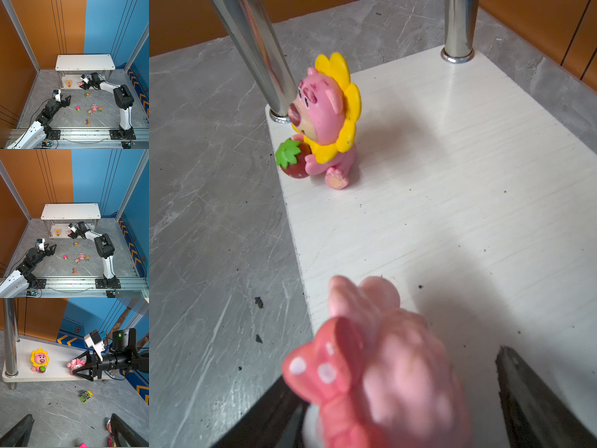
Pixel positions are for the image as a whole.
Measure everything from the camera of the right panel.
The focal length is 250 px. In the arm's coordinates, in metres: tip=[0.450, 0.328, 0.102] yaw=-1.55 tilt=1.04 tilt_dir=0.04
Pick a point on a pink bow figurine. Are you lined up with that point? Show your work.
Pink bow figurine: pixel (399, 361)
Spot straight below the gripper: (404, 360)
Offset right in the image ≈ 0.000 m
Offset up in the image ≈ -0.003 m
Image right, in the arm's axes = (cos(yaw), sin(yaw)) = (cos(-1.55), sin(-1.55)) = (0.021, -1.000)
Image up, in the arm's axes = (-sin(yaw), cos(yaw)) = (1.000, 0.021)
Move = offset right * image right + offset up * image up = 0.000 * (0.021, -1.000) + (-0.003) * (1.000, 0.021) = (-0.003, 0.000) m
Target = tip + move = (0.450, 0.328) + (-0.003, 0.000) = (0.447, 0.328) m
Length of the move = sqrt((-0.003)^2 + 0.000^2) = 0.003 m
Lined up (within 0.02 m)? 0.003 < 0.02, so yes
